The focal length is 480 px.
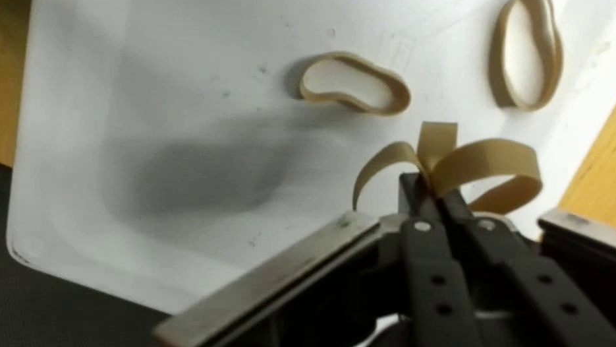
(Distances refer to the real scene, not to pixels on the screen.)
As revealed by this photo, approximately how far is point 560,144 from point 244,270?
0.586ft

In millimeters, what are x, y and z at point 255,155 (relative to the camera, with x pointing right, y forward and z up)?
(-26, 249, 9)

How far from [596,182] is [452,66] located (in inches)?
9.94

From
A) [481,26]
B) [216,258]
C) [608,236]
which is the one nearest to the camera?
[608,236]

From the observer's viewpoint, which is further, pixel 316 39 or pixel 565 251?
pixel 316 39

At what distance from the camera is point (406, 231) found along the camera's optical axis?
0.120 metres

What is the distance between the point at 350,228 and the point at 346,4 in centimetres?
13.2

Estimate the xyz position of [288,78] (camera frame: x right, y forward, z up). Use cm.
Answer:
(-0.9, 23.3, 4.6)

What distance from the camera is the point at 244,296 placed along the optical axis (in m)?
0.099

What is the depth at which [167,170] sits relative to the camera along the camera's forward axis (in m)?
0.257

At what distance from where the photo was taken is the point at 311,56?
0.228 meters

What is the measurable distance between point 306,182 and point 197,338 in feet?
0.548

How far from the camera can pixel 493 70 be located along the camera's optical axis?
22.0 cm

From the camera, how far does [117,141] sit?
25.4cm

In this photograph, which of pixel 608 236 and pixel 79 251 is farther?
pixel 79 251

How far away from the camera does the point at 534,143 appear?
0.755 ft

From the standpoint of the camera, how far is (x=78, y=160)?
260 mm

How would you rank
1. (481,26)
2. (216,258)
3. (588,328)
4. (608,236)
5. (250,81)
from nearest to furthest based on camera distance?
(588,328) → (608,236) → (481,26) → (250,81) → (216,258)

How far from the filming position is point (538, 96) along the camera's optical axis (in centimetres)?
22.1

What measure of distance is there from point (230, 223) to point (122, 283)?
7.5 centimetres

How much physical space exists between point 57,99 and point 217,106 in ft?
0.259

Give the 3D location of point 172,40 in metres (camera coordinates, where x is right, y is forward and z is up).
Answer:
(-0.064, 0.232, 0.063)

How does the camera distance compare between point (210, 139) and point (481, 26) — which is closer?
point (481, 26)
